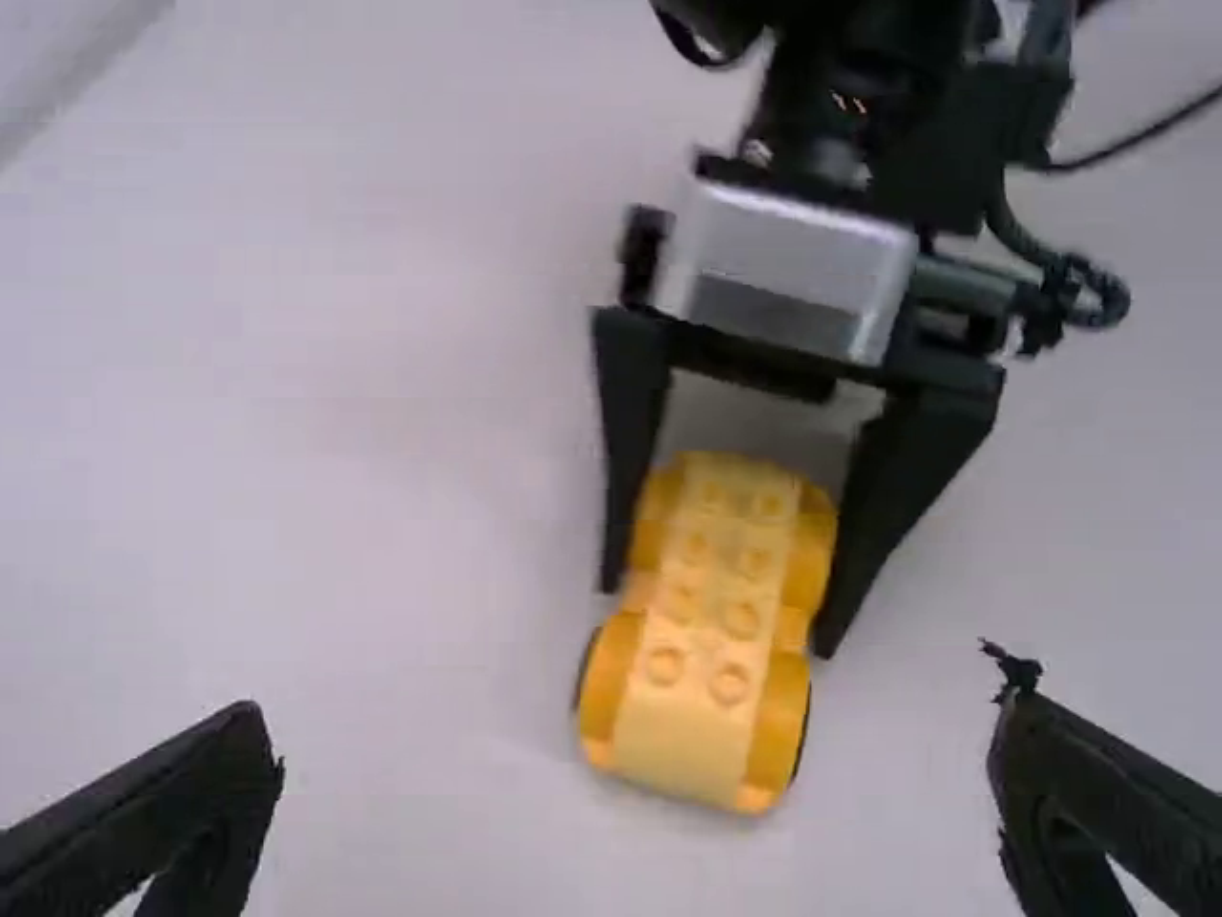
1. What would you say the width of the paler yellow block is? [cm]
5.3 centimetres.
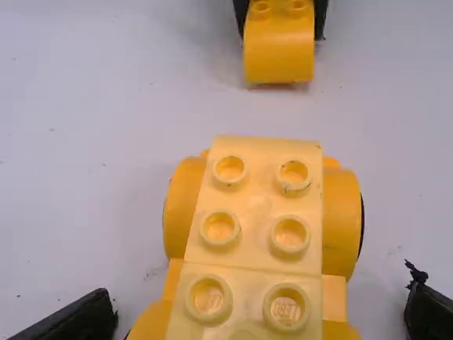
2. What would you say the width of the yellow brick @ (259, 213) is? [cm]
3.0 centimetres.
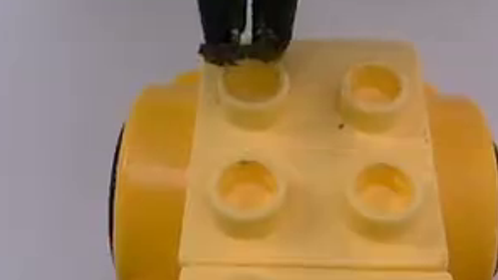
3. What would you say the width of the yellow curved plastic block @ (312, 155) is? [cm]
3.0 centimetres.
